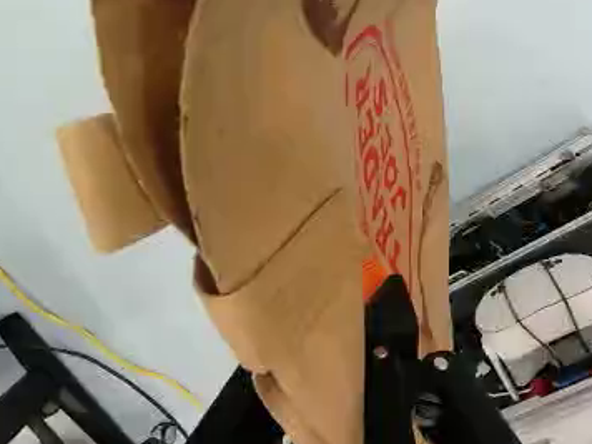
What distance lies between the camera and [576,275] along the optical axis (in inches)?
16.45

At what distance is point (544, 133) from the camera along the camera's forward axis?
731mm

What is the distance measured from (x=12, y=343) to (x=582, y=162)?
151.3cm

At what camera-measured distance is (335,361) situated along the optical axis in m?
0.128

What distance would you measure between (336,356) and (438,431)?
0.038 metres

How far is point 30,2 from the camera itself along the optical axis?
0.879 m

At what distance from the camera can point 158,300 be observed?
3.719 feet

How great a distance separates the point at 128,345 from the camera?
1.222 m

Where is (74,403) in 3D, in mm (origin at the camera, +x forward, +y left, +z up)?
(1314, 648, -534)

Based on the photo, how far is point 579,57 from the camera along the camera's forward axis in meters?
0.662

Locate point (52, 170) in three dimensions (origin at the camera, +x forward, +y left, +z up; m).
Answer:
(1.037, 0.577, 0.127)

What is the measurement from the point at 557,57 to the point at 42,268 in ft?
4.399

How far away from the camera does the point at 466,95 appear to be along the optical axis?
0.741 m

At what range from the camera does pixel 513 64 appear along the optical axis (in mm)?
696

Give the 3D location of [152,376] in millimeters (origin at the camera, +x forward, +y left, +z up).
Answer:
(1250, 406, -444)

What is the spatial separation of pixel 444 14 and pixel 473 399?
76.4cm

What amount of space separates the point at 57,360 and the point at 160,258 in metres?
0.512

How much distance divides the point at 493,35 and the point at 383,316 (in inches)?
29.25
